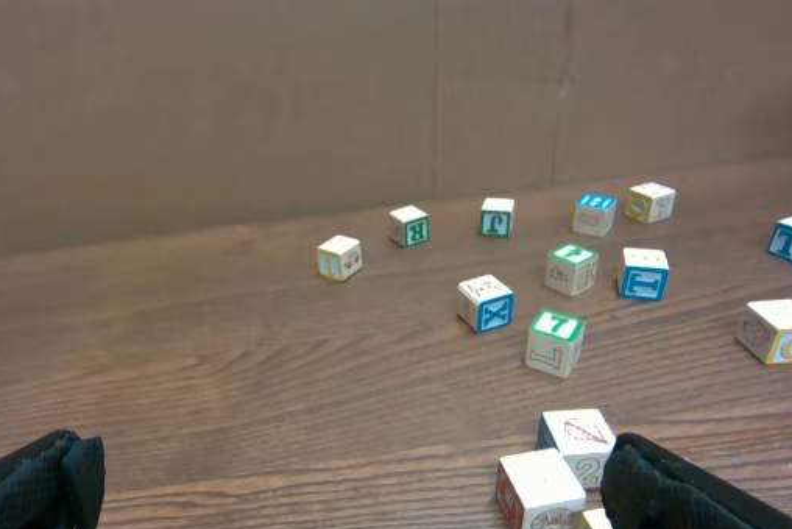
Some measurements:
gripper pushed 9.3 cm where it points... still short of the block at column 780, row 330?
(1) Yes
(2) No
Answer:
(1) Yes
from the fingertips, is the yellow-faced cube at column 340, row 256 under 20 cm away
(1) No
(2) Yes
Answer:
(1) No
The block at column 780, row 330 on the left side of the tool?
(1) No
(2) Yes
Answer:
(1) No
